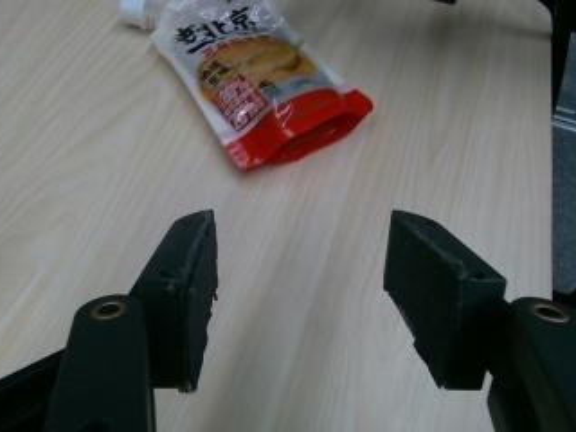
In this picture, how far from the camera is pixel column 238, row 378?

6.3in

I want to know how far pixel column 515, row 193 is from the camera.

8.6in

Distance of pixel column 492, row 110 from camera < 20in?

yes

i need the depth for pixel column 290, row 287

7.1in

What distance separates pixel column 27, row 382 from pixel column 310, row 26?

11.1in

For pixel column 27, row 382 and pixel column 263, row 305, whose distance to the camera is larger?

pixel column 263, row 305

